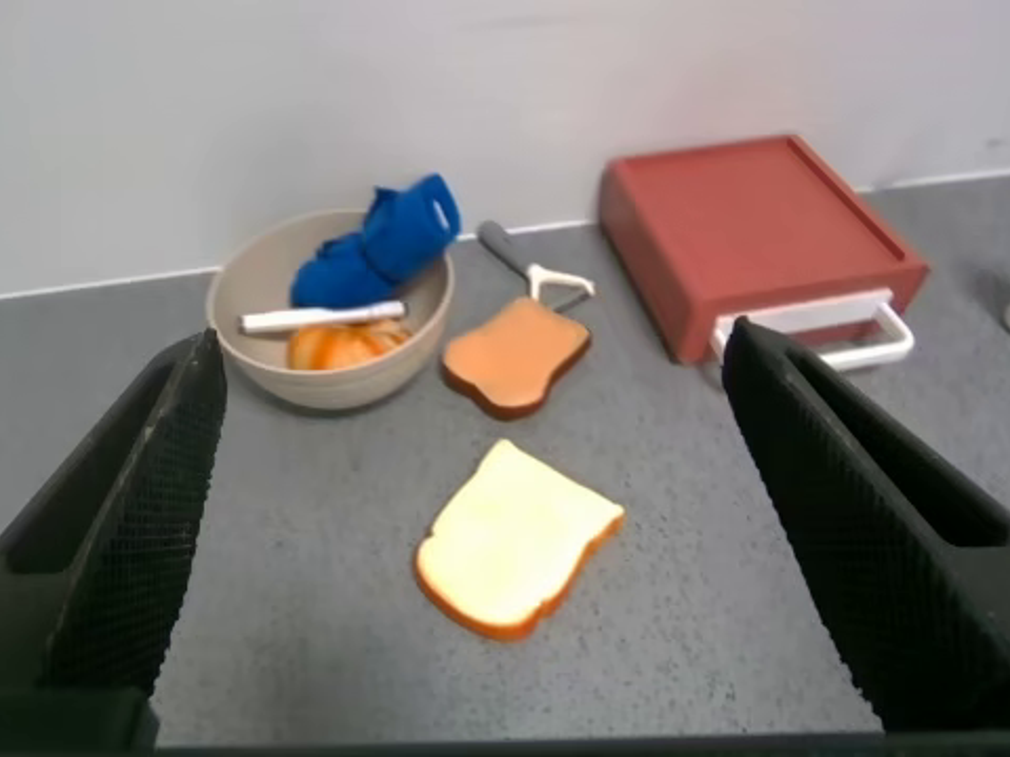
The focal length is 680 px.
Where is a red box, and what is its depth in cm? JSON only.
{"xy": [739, 228], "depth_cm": 60.2}
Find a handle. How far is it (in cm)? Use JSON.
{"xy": [865, 305], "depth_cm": 55.6}
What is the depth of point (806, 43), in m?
0.613
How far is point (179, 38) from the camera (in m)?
0.559
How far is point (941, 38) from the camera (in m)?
0.623
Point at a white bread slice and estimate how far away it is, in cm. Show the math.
Location: (524, 522)
Edges: (452, 618), (564, 475)
Size in pixels = sqrt((564 - 452)^2 + (618 - 475)^2) = 182 px
Physical size ≈ 13.2 cm
Distance from the camera = focal length * physical size / size in pixels = 680 * 13.2 / 182 = 49.3 cm
